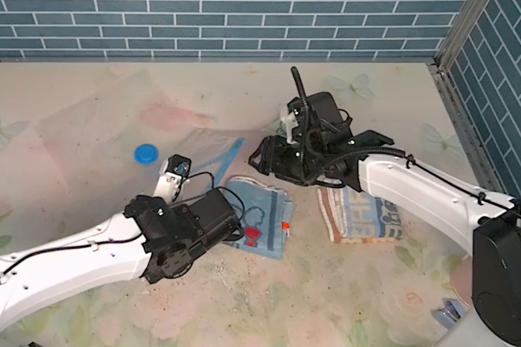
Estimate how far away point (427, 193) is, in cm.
55.3
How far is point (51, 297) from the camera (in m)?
0.478
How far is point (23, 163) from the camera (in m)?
1.047
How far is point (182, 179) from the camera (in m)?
0.700
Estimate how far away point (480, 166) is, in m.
1.090
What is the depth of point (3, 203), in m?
0.973
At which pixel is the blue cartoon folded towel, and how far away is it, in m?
(265, 212), 0.946 m
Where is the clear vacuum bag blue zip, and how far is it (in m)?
(110, 151), 1.067 m
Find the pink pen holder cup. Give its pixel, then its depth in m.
(452, 311), 0.830 m
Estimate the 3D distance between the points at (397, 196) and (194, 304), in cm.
43.1
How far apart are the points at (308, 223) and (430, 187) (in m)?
0.426
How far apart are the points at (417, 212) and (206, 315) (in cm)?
43.8
